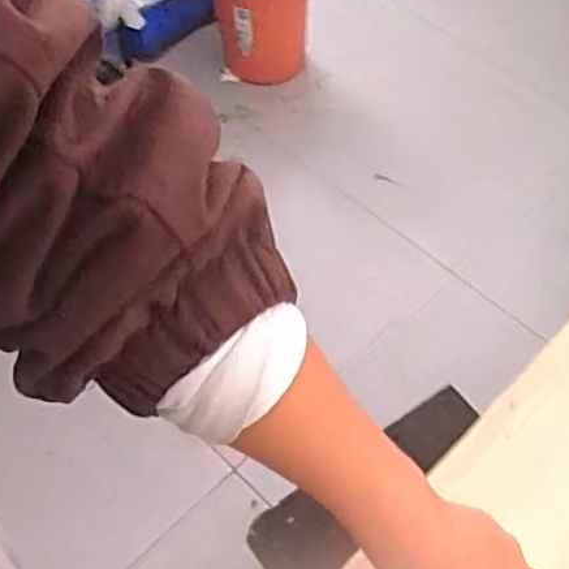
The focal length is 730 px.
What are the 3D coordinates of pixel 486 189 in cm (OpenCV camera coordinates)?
(44.4, -20.9, 158.3)

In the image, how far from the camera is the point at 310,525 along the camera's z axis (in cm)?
117.1

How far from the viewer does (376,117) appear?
1655 millimetres

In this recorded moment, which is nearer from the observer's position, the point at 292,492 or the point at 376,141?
the point at 292,492

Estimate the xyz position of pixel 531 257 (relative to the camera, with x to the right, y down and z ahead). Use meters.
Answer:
(0.545, -0.061, 1.572)

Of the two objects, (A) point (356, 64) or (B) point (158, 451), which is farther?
(A) point (356, 64)

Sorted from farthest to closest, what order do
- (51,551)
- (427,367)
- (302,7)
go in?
(302,7) → (427,367) → (51,551)

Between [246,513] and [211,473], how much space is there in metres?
0.088

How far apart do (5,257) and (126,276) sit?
0.129ft

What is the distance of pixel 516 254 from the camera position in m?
1.583

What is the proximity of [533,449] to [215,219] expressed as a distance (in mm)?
331

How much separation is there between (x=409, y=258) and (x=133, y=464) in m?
0.650

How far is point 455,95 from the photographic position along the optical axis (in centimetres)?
167.1

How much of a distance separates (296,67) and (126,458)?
990 millimetres

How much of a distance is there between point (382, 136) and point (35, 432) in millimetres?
958

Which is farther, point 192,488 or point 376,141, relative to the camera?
point 376,141

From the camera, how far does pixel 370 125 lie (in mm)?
1654

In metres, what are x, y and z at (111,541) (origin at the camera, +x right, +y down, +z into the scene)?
(-0.275, 0.409, 1.167)

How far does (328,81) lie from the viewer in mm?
1739

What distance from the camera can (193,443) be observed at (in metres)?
1.201

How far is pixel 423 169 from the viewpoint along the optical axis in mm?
1622

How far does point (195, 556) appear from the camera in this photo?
3.819 ft

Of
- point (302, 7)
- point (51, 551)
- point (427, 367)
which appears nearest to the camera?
point (51, 551)
